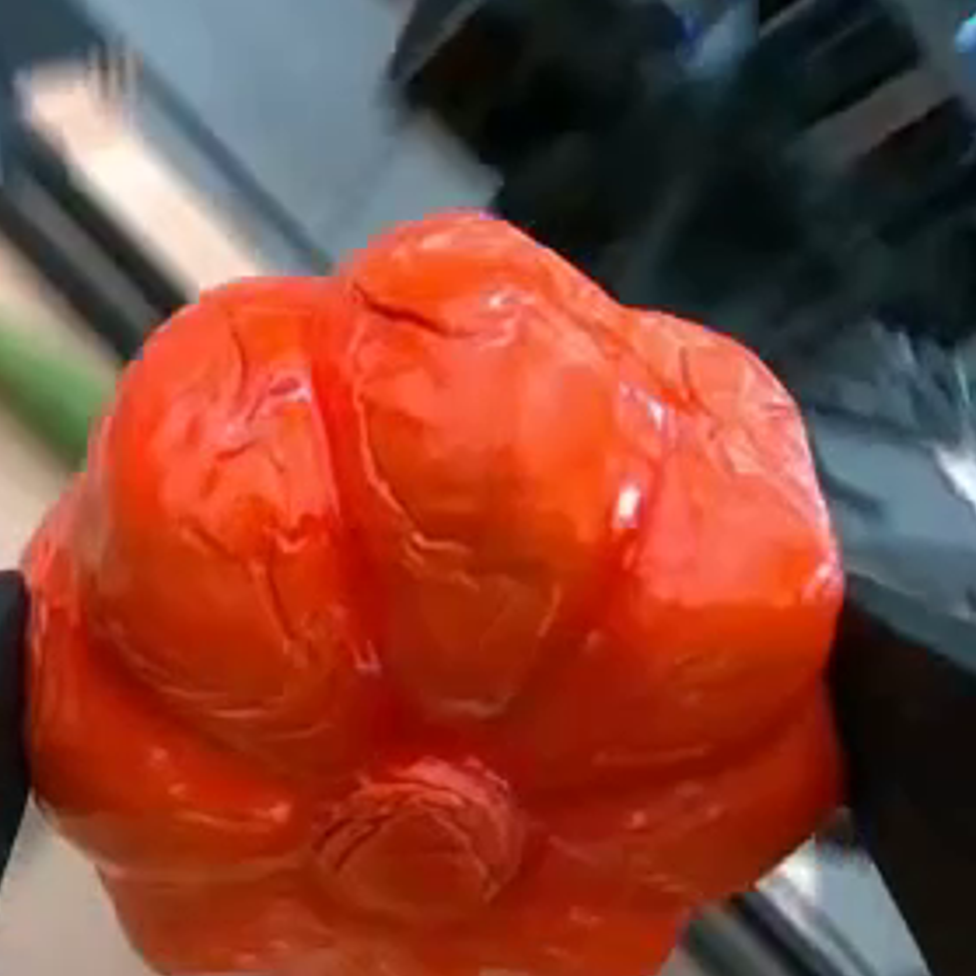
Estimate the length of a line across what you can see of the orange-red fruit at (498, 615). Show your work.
True span ≈ 6.7 cm
Edges: (27, 773), (824, 507)
Span in pixels = √((824 - 27)² + (773 - 507)²) = 840 px
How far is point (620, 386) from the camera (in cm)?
8.2
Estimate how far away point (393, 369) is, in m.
0.080
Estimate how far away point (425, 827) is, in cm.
8.4
